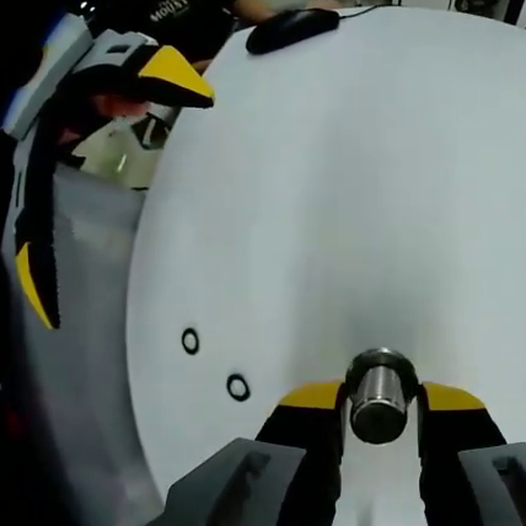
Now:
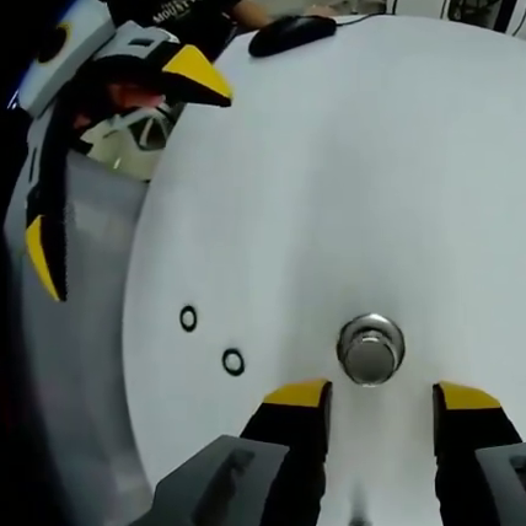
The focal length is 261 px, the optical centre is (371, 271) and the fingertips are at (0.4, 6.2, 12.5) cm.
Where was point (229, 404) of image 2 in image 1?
[234, 428]
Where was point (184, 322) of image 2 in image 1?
[186, 345]
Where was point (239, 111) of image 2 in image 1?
[233, 112]
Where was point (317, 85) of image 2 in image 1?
[320, 82]
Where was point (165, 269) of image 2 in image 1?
[164, 287]
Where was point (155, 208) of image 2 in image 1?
[153, 218]
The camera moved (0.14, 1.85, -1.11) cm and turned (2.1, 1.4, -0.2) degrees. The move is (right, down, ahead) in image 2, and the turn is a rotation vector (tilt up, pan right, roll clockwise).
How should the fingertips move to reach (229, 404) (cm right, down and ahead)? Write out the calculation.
Same point in image 1: (234, 428)
Lens distortion: too large to triangulate
Depth by eye ~ 14.2 cm
Right of the camera ~ -9.7 cm
Down from the camera ~ 9.1 cm
Offset = (right, down, depth) - fingertips = (-9.7, 9.1, 14.2) - (0.4, 6.2, 12.5) = (-10.1, 2.9, 1.7) cm
If I closed now, would that point be between the fingertips? no
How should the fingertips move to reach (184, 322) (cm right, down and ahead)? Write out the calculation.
Same point in image 1: (186, 345)
Lens distortion: too large to triangulate
Depth by eye ~ 15.4 cm
Right of the camera ~ -13.8 cm
Down from the camera ~ 3.8 cm
Offset = (right, down, depth) - fingertips = (-13.8, 3.8, 15.4) - (0.4, 6.2, 12.5) = (-14.2, -2.4, 2.9) cm
If I closed now, would that point be between the fingertips? no
